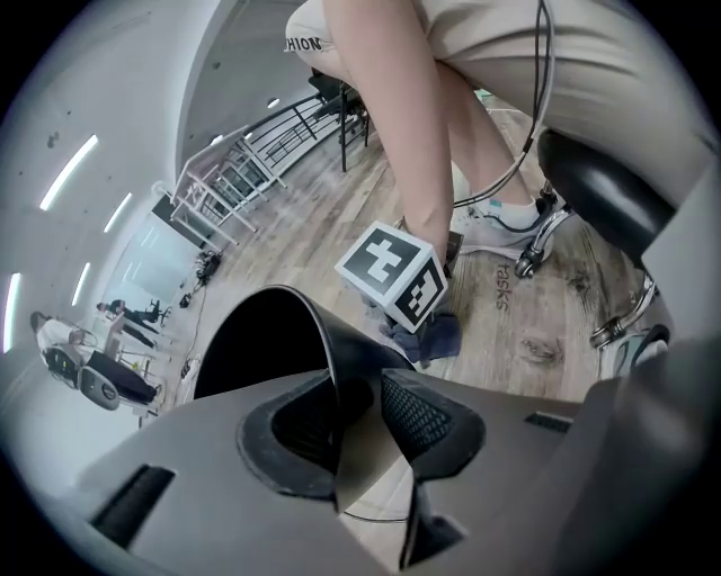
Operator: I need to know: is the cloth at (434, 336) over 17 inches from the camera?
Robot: no
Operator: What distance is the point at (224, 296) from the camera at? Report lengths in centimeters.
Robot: 95.1 centimeters
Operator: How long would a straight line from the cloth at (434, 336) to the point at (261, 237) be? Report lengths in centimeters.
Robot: 128.7 centimeters
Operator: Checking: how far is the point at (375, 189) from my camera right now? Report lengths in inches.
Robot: 26.9 inches
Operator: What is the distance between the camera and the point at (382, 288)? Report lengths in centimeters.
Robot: 13.4 centimeters
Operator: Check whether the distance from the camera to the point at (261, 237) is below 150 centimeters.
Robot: yes
